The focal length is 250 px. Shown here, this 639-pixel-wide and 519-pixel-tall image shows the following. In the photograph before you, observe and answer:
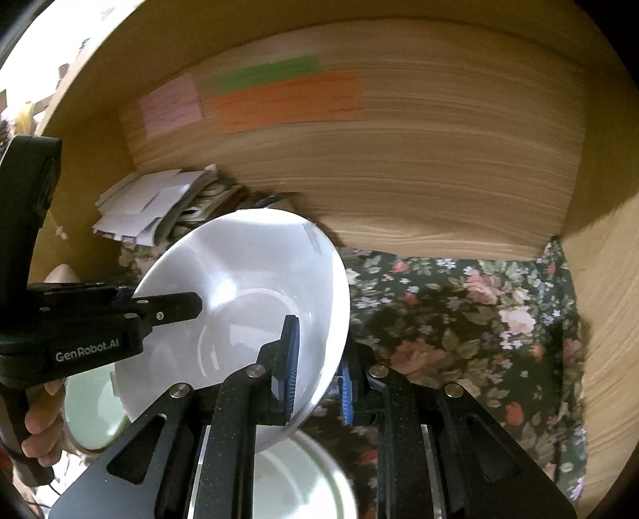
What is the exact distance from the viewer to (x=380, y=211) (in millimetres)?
335

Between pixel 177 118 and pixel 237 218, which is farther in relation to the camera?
pixel 177 118

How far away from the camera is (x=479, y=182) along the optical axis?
10.03 inches

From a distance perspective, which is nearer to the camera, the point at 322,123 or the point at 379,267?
the point at 322,123

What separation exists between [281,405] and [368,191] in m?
0.30

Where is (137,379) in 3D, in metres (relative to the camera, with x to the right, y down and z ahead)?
(-0.107, 0.070, 0.111)

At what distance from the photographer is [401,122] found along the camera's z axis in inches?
9.59

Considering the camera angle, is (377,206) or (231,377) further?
(377,206)

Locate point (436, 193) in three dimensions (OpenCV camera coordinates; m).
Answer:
(0.164, -0.095, 0.288)

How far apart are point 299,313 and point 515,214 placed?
0.33 m

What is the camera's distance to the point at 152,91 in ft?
0.91

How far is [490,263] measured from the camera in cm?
31.3

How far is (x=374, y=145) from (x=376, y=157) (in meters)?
0.01

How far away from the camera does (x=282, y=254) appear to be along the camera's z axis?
0.15 metres

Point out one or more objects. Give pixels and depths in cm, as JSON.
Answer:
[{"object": "wooden alcove", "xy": [399, 179], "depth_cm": 29.5}]

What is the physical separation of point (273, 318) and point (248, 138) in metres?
0.28

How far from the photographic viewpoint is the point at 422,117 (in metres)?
0.23

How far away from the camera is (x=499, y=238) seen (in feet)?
0.95
